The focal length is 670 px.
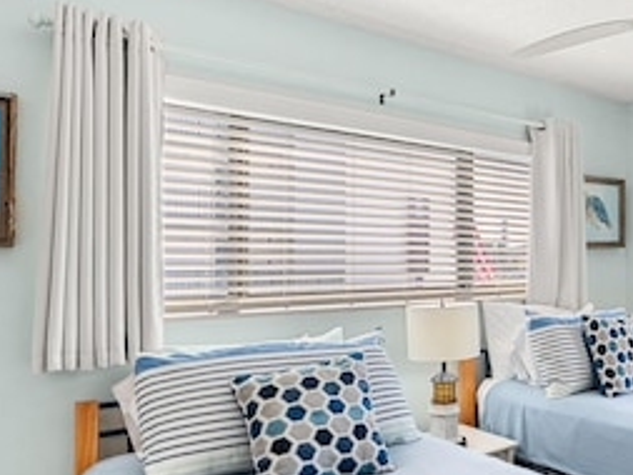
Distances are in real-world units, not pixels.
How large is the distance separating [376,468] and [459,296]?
1564 mm

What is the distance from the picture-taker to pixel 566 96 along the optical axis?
3.97m

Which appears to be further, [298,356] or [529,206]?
[529,206]

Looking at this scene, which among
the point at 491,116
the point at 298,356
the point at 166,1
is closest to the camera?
the point at 298,356

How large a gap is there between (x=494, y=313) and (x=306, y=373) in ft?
5.21

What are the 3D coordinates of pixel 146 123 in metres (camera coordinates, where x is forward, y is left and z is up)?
(2.67, 0.56, 0.41)

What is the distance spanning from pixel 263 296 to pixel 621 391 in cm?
169

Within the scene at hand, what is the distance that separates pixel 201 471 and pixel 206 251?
3.21 ft

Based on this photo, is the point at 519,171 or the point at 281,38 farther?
the point at 519,171

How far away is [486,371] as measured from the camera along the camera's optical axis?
358 centimetres

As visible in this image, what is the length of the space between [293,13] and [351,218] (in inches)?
36.8

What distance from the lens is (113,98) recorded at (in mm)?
2634

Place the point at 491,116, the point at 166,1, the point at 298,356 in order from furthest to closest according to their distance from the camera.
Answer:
the point at 491,116 → the point at 166,1 → the point at 298,356

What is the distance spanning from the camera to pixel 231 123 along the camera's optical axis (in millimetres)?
2959

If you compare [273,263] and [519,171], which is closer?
[273,263]

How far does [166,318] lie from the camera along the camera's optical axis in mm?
2801

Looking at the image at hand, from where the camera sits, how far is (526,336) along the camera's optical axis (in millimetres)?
3197

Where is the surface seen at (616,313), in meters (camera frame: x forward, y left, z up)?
(3.28, -1.59, -0.41)

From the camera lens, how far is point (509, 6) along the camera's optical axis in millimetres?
2797

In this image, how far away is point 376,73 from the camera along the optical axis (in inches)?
129

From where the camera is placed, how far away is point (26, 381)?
2.59 m

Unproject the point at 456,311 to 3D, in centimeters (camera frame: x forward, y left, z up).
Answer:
(287, -62, -32)

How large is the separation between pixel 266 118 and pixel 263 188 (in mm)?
296
